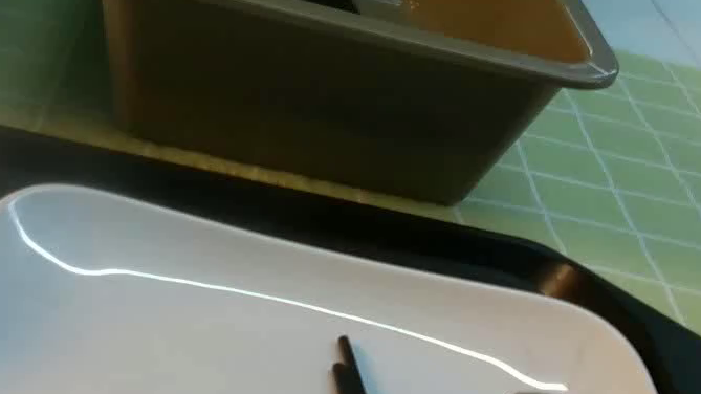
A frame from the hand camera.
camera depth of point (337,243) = 39.6 centimeters.
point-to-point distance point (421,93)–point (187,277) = 12.5 centimeters.
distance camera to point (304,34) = 36.9 centimeters.
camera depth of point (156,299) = 33.0 centimeters.
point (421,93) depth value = 39.2 centimeters.
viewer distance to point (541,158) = 51.1 centimeters.
